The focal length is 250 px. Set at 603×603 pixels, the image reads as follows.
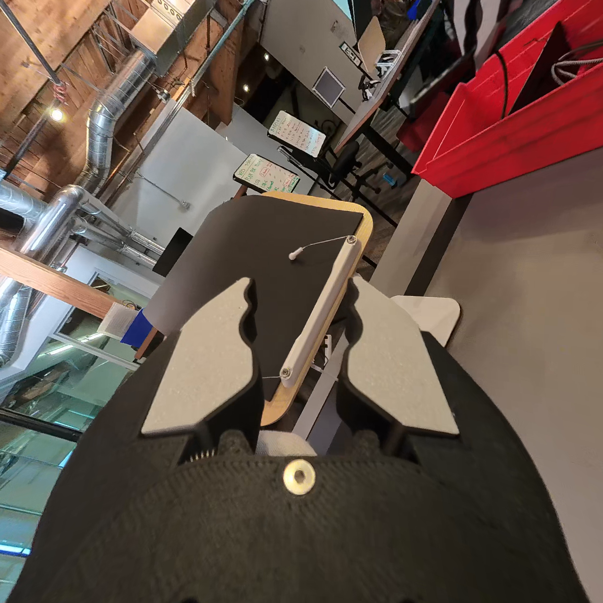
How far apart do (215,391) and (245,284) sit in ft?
0.189

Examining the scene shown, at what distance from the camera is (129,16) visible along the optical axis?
2.808 metres

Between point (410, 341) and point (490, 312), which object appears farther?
point (490, 312)

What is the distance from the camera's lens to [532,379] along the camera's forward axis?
245 millimetres

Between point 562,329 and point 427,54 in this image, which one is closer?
point 562,329

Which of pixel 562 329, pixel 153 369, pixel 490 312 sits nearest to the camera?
pixel 153 369

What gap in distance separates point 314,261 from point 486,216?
0.287 metres

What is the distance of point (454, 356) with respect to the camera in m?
0.325

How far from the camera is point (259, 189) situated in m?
1.388

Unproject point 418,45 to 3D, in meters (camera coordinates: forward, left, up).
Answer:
(2.005, -0.924, 2.027)

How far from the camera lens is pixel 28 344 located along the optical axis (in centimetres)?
308.2

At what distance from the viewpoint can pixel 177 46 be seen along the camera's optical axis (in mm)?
2749

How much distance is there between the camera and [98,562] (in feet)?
0.128

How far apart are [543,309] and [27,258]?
3.127 metres

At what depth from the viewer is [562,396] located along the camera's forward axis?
221 millimetres

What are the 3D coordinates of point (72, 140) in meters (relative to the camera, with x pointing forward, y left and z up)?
(3.106, 2.809, 1.980)

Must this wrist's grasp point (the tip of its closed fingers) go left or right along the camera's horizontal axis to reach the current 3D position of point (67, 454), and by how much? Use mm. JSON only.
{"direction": "left", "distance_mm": 4244}

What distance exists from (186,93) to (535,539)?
215.81 inches

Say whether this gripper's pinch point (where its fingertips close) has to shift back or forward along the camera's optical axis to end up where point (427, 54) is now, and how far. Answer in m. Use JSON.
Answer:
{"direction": "forward", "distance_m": 2.261}

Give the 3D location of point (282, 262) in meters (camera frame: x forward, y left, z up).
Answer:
(0.378, 0.028, 0.058)

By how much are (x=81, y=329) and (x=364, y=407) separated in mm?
4993

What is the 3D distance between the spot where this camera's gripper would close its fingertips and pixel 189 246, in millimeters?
525

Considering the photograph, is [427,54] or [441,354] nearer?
[441,354]

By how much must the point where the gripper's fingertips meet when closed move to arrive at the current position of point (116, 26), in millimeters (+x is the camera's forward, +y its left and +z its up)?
(2707, 2086, 3083)

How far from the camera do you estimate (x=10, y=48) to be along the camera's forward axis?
2004 millimetres

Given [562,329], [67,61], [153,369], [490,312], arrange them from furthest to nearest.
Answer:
[67,61], [490,312], [562,329], [153,369]

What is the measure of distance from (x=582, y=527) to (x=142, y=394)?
0.297 m
